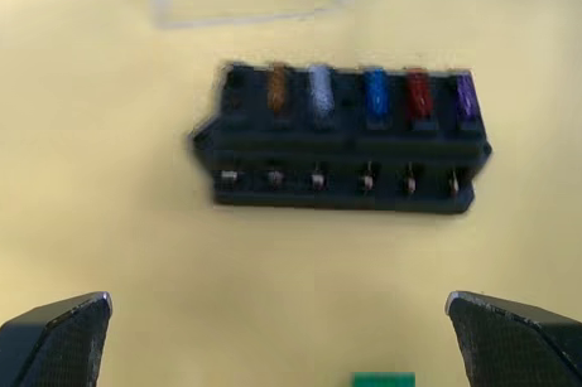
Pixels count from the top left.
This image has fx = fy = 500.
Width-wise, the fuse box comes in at 4.8 centimeters.
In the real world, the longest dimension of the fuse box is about 10.3 centimeters.
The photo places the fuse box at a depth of 16.0 centimeters.
